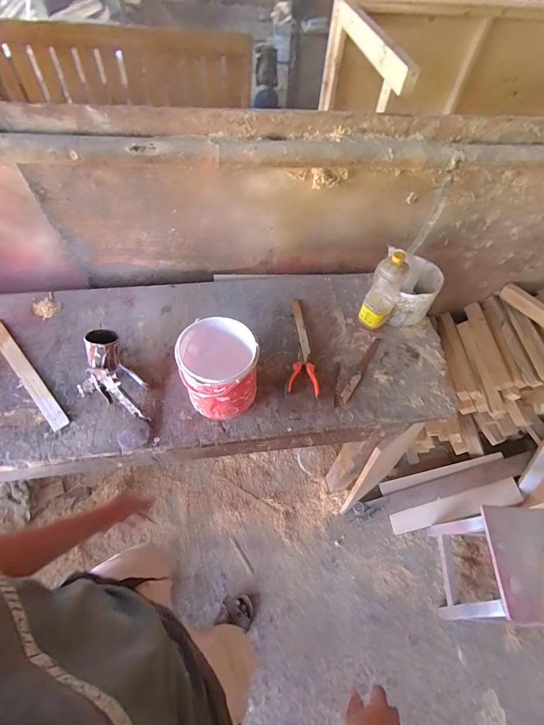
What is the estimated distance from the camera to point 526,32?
1.467 meters

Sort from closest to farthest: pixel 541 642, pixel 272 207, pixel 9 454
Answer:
pixel 9 454 < pixel 272 207 < pixel 541 642

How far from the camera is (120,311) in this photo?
1.105 m

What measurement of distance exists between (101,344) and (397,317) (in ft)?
2.707

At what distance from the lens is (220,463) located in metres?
1.622

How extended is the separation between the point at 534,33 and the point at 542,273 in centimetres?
100.0

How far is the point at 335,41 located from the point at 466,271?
104.2 cm

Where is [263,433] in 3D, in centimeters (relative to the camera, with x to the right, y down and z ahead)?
(-2.1, 17.9, 88.7)

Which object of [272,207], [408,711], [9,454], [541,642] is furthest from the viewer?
[541,642]

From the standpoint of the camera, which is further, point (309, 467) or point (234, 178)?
point (309, 467)

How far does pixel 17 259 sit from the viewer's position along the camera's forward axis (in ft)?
3.852

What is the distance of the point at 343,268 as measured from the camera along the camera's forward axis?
4.309 feet

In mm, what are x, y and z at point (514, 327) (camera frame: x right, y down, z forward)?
(1010, -146, 1473)

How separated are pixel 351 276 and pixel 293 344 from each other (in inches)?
14.41

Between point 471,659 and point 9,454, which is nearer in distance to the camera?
point 9,454

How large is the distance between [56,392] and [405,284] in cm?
98.9

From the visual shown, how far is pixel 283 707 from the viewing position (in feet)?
3.916

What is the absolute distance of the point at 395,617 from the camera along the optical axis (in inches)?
52.77

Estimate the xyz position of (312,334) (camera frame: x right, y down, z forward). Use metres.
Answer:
(0.121, -0.084, 1.066)

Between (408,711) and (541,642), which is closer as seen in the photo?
(408,711)

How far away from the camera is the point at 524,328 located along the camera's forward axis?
4.775 ft

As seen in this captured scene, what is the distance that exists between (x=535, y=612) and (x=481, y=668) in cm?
54.7

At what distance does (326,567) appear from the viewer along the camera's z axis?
1.430 m
